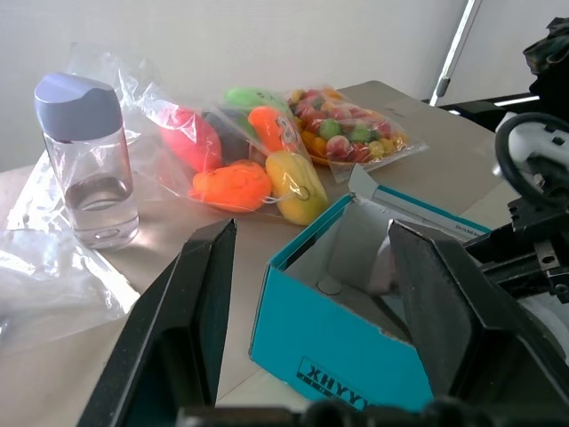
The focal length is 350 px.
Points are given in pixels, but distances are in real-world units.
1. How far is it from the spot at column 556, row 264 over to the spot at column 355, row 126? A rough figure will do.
37 centimetres
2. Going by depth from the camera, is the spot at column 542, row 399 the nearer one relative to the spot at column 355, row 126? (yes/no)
yes
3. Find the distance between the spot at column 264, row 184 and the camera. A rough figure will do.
37 centimetres
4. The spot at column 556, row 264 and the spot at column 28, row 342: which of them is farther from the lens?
the spot at column 28, row 342
